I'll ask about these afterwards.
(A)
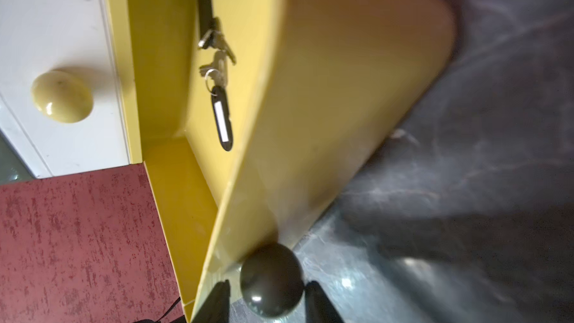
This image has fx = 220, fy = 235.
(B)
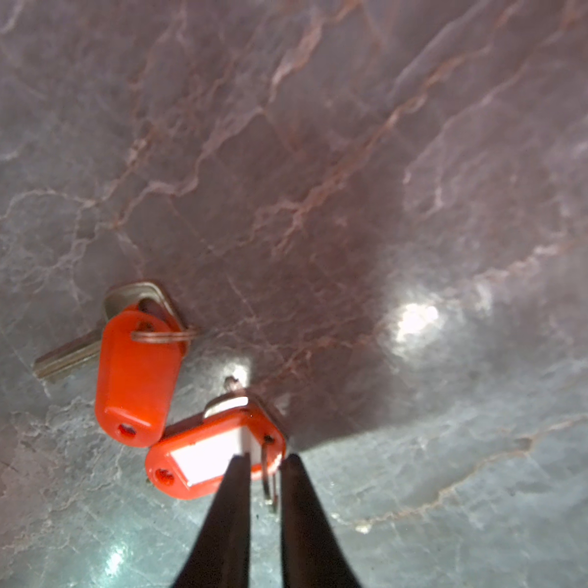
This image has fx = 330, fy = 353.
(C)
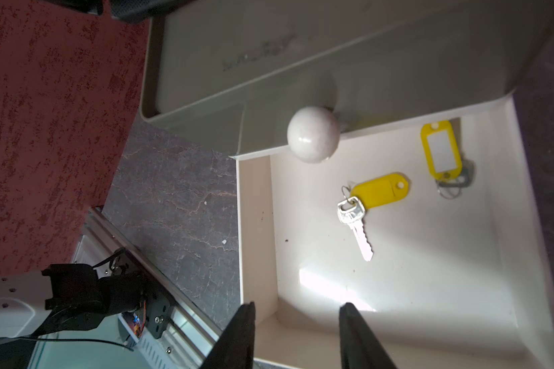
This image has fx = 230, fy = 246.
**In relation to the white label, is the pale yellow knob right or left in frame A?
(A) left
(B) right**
A

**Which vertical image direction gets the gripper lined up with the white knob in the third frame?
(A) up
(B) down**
A

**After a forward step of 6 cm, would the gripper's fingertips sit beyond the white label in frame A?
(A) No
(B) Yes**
A

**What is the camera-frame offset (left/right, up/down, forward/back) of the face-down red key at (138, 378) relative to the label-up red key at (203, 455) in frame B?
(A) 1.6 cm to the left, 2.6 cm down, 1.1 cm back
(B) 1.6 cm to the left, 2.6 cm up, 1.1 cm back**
B

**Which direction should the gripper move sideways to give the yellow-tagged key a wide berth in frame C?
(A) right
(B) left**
B

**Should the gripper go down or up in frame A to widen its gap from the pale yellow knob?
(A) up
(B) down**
B

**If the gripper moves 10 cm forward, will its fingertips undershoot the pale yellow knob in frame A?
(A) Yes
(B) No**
B

